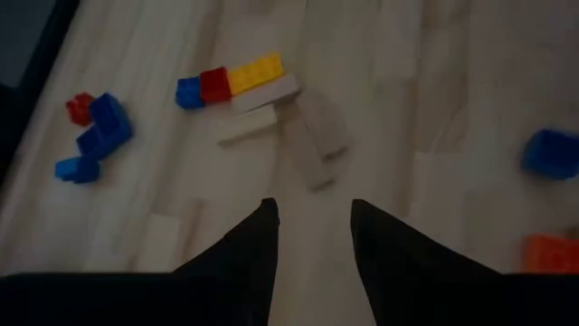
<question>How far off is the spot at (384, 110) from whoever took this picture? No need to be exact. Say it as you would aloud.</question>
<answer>thirty centimetres</answer>
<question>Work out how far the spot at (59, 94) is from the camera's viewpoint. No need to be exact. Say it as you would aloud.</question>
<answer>forty-three centimetres</answer>
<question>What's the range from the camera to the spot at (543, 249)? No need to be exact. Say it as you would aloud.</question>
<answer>twenty-two centimetres</answer>
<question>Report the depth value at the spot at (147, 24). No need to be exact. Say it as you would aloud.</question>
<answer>forty-two centimetres</answer>
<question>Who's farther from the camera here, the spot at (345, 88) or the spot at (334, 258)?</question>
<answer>the spot at (345, 88)</answer>
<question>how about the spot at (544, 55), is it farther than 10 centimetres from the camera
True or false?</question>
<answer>true</answer>
